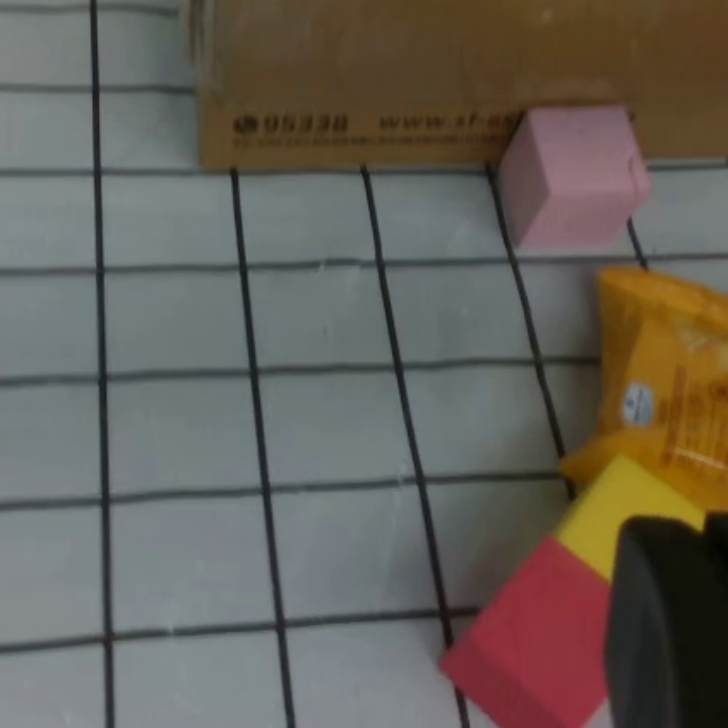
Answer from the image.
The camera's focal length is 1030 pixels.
object width the pink block seen at (574, 175)	5.4cm
range to the small orange packet seen at (699, 358)	33.9cm
